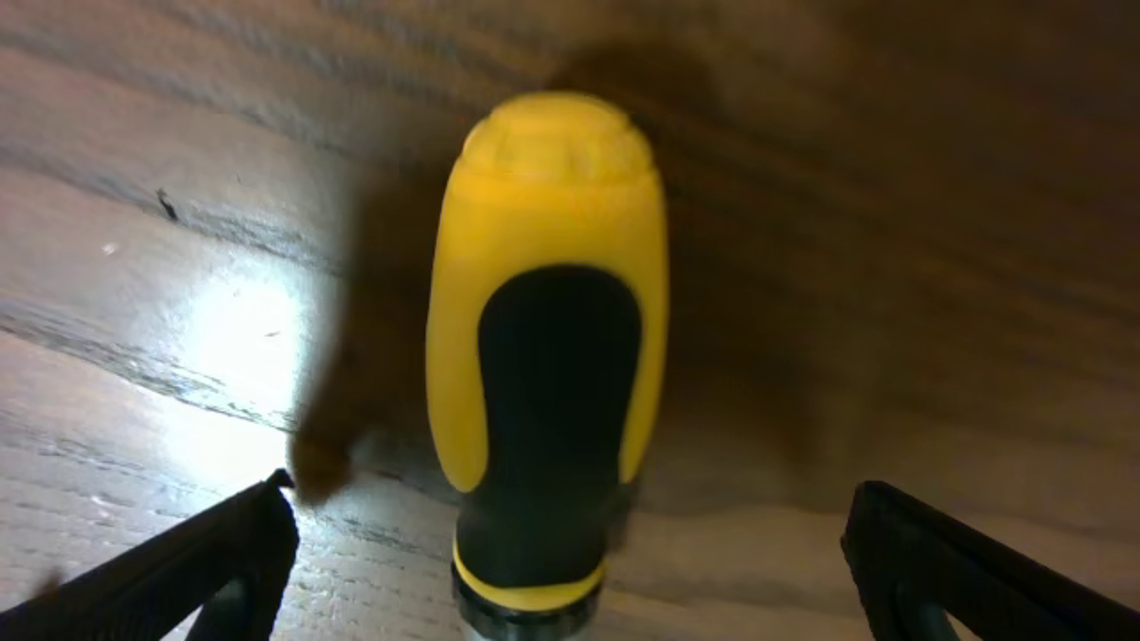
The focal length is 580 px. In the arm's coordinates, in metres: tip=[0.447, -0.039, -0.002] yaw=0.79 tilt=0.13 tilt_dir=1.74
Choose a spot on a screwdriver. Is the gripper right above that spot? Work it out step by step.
Screwdriver: pixel (553, 269)
Where the gripper would land: (563, 530)
Offset right in the image ≈ -0.003 m
Offset up in the image ≈ 0.050 m
Image right, in the arm's axes = (cos(yaw), sin(yaw)) = (cos(0.79), sin(0.79)) = (0.704, 0.710)
Image up, in the arm's axes = (-sin(yaw), cos(yaw)) = (-0.710, 0.704)
Move = offset right * image right + offset up * image up = -0.003 * (0.704, 0.710) + 0.050 * (-0.710, 0.704) = (-0.038, 0.033) m
Goal = tip + move = (0.447, -0.039) + (-0.038, 0.033) = (0.409, -0.006) m
Length of the move = sqrt((-0.038)^2 + 0.033^2) = 0.050 m
Lined up (within 0.02 m)? 0.050 >= 0.02, so no
